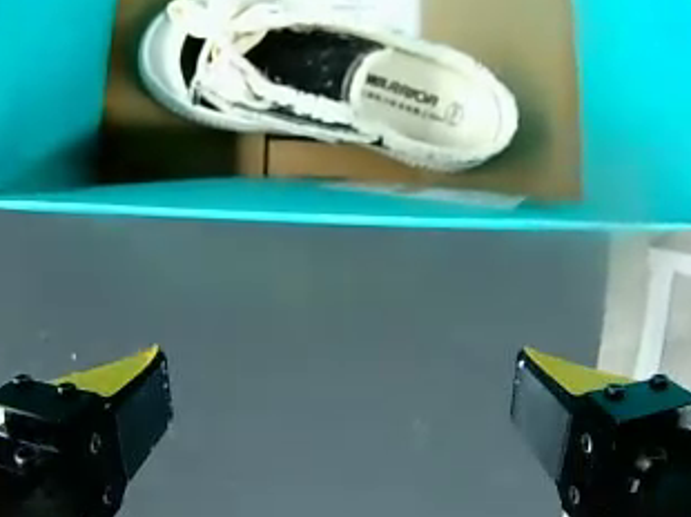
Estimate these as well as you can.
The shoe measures 72 millimetres across.
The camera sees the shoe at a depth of 256 millimetres.
